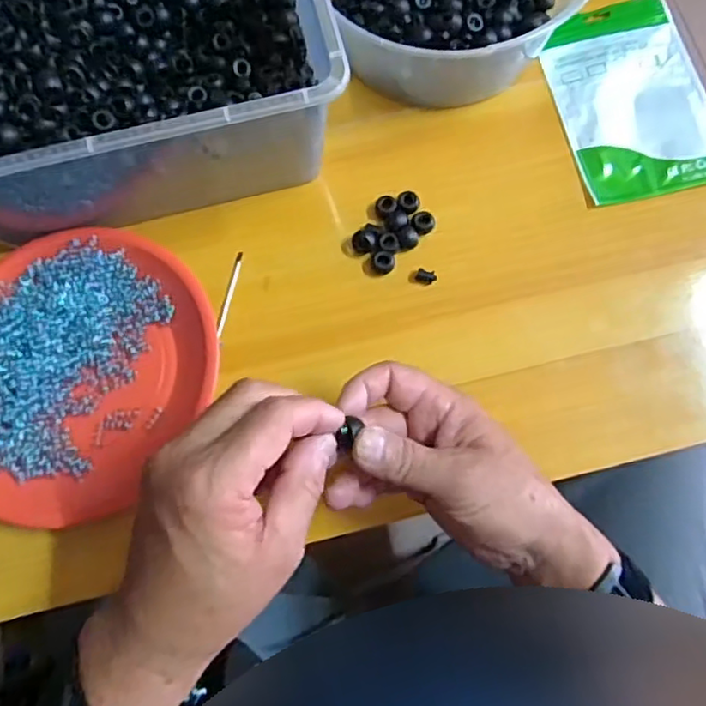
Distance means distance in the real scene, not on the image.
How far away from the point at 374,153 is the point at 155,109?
0.167 meters

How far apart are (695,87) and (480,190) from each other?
195mm

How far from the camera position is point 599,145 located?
0.458 meters

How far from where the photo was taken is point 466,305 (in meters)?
0.452

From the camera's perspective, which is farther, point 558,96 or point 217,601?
point 558,96

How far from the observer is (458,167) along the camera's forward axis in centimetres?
46.1

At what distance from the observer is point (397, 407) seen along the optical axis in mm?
362

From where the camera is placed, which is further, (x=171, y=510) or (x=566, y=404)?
(x=566, y=404)

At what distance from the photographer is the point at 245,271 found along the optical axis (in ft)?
1.499

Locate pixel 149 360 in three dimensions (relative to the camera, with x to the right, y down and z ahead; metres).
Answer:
(-0.146, 0.002, 0.446)

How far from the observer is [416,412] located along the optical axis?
36.0 cm

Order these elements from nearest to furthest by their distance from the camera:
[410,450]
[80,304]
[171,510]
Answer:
1. [171,510]
2. [410,450]
3. [80,304]

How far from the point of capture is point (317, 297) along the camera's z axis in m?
0.455

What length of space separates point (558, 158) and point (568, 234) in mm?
65

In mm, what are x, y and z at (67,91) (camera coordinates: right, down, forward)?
(-191, -175, 383)

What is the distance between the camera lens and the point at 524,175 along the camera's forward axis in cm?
46.2

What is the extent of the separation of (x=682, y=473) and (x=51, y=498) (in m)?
0.439

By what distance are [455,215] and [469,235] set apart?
1.9cm

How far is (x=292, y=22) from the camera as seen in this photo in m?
0.411

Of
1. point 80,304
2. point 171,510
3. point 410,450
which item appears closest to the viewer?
point 171,510

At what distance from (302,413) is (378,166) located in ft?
0.790

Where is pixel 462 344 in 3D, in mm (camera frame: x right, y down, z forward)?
(81, -9, 452)
